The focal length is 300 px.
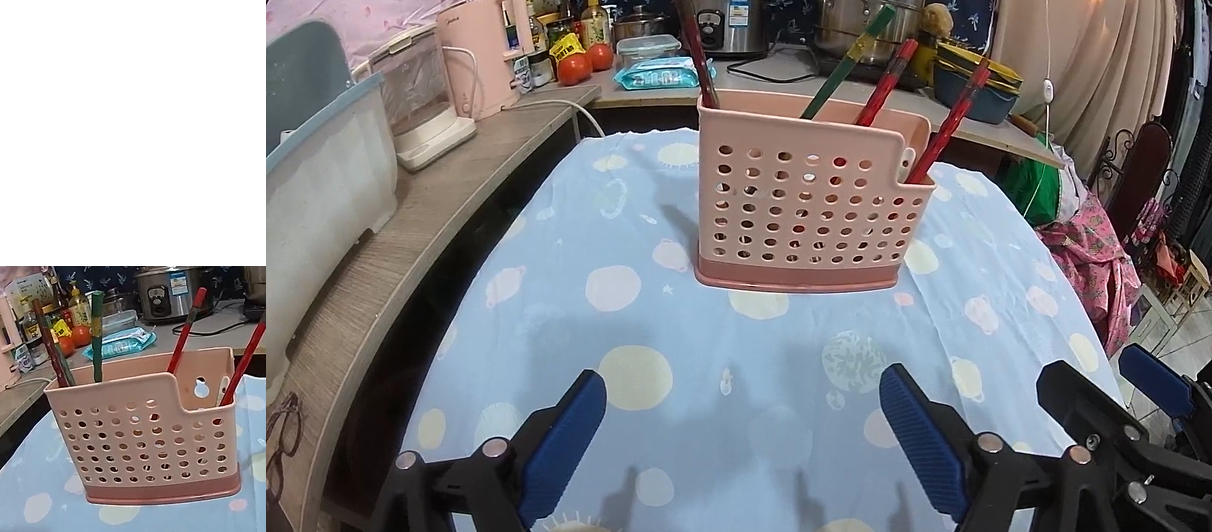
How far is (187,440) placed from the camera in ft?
0.936

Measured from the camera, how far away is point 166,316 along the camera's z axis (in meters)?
0.965

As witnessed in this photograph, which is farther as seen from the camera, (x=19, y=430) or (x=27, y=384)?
(x=27, y=384)

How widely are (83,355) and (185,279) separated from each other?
0.390 m

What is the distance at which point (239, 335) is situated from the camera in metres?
0.726

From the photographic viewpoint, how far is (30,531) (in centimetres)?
34.1

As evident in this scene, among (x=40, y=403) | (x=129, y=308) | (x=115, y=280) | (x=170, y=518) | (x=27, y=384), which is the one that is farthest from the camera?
(x=115, y=280)

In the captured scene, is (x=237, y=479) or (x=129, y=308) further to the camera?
(x=129, y=308)

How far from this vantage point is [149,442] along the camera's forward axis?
29.4cm

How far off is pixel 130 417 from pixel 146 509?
0.107m

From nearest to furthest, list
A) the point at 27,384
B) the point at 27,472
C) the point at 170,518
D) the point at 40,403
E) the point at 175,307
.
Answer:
the point at 170,518, the point at 27,472, the point at 40,403, the point at 27,384, the point at 175,307

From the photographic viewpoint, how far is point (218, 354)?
0.302m

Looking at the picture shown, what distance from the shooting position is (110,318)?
1.017m

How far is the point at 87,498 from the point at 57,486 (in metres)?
0.066

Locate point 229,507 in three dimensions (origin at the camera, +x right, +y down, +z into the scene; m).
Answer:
(0.097, 0.110, 0.286)

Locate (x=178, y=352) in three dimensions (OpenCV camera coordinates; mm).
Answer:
(44, -47, 303)

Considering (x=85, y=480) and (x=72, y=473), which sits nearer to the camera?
(x=85, y=480)

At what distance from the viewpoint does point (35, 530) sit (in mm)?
341

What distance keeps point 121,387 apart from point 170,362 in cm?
6.6

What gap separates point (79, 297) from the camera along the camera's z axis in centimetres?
118.0

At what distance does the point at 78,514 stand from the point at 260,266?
76.3cm

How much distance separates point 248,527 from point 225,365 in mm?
166

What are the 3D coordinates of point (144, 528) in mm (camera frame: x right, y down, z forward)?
(8, 131, 294)
